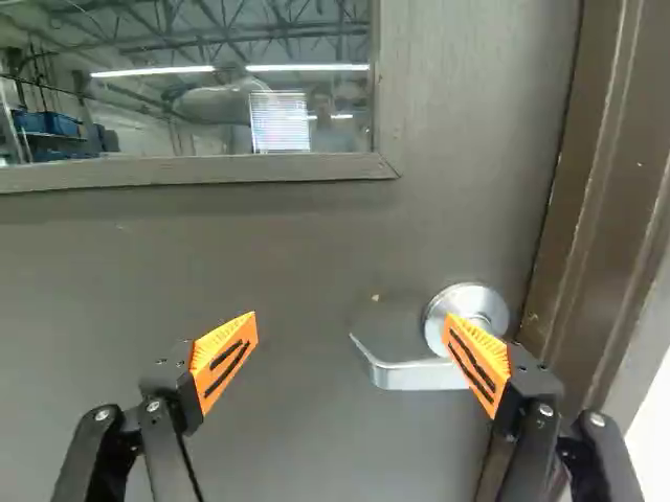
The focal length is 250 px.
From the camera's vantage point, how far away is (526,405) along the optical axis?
0.11m

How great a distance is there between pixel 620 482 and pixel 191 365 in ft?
0.56

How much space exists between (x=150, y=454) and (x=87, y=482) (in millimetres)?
18

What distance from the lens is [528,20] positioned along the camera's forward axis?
17.8cm

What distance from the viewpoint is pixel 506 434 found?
115 mm

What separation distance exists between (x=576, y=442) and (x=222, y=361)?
17.0 cm

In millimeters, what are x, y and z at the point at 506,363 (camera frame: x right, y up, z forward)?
(81, -52, 125)

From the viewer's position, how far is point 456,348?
0.16m

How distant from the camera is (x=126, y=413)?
10.5 cm

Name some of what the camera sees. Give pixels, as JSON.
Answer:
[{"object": "hub", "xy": [471, 298]}]

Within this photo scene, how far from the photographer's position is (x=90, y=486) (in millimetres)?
75

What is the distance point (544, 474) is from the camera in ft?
0.26

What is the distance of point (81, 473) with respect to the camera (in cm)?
7.8

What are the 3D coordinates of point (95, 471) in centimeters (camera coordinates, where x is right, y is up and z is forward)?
(-8.5, -7.1, 8.0)
